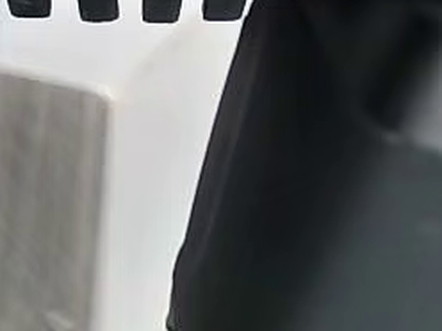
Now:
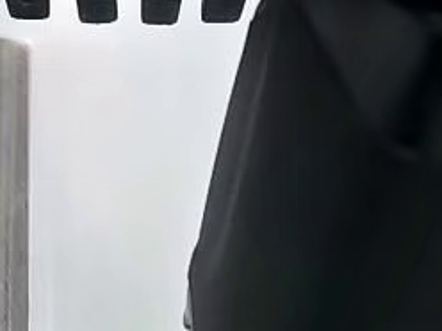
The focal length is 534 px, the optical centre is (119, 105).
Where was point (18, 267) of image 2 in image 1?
[91, 320]
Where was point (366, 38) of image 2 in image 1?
on the gripper
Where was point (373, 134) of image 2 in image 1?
on the gripper
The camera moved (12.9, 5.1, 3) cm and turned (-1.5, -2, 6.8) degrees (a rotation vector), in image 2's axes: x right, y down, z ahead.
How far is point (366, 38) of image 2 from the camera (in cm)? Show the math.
Match in image 1: it moves with the camera, so can't triangulate
Estimated depth: about 4.4 cm
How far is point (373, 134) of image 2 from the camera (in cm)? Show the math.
Match in image 1: it moves with the camera, so can't triangulate
Estimated depth: about 4.4 cm
